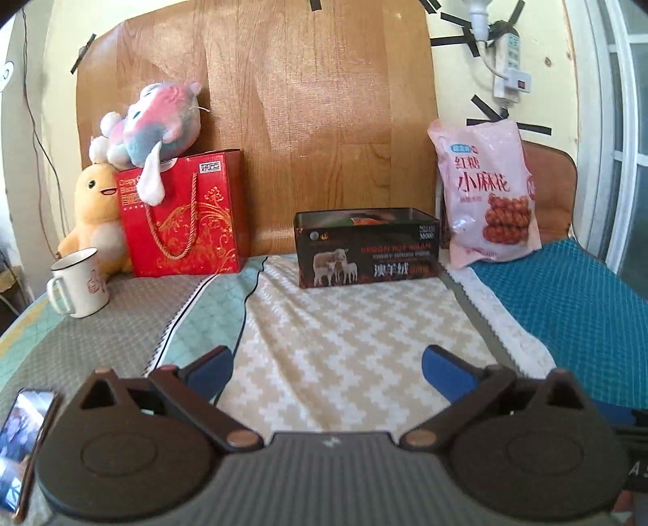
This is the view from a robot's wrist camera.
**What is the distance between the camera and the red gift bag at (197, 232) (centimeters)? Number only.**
44.6

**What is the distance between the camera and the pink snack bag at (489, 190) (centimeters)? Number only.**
41.0

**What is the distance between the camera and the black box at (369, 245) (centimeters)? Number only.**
39.8

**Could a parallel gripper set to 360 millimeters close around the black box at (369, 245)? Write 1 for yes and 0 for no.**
1

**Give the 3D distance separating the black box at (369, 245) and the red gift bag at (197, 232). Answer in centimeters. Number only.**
27.2

